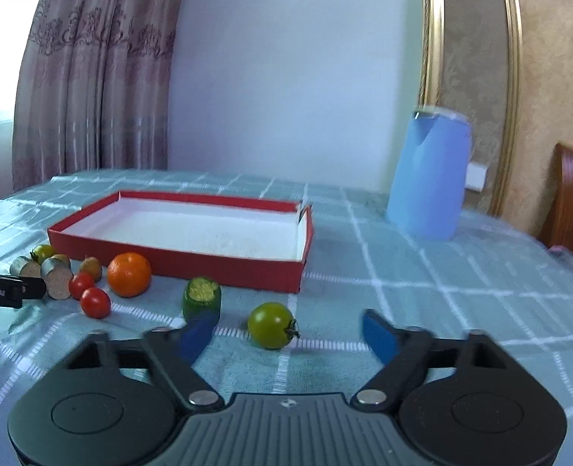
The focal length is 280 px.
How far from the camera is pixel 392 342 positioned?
8.9 centimetres

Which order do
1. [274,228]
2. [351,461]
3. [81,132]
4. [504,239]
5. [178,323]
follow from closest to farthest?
[351,461]
[178,323]
[274,228]
[504,239]
[81,132]

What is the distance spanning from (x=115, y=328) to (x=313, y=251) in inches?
9.69

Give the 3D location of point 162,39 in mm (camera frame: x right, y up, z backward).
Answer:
(-642, 1015, -1136)

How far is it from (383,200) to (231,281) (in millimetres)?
518

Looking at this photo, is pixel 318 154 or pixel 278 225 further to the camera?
pixel 318 154

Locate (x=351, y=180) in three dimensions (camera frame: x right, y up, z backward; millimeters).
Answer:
(266, 216, -1142)

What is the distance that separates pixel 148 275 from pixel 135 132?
50.02 inches

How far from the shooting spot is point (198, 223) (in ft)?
1.30

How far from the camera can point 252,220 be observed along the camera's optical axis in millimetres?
423

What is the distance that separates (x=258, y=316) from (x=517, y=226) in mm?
1163

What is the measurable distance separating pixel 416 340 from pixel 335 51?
1.21 meters

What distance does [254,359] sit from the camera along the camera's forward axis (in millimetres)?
177

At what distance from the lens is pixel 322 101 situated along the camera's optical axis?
42.47 inches

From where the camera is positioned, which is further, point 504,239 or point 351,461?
point 504,239

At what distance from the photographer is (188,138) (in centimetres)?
133.5

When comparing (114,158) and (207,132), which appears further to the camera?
(207,132)

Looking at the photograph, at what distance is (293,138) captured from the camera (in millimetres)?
1170

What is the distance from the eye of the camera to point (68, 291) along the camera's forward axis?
0.668 feet

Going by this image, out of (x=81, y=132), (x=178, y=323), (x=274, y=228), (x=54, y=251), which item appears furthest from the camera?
(x=81, y=132)

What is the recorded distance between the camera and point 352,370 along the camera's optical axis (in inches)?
6.95

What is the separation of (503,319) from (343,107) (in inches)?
40.00

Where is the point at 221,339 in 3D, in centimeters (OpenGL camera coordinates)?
(-4.8, -7.8, -19.7)
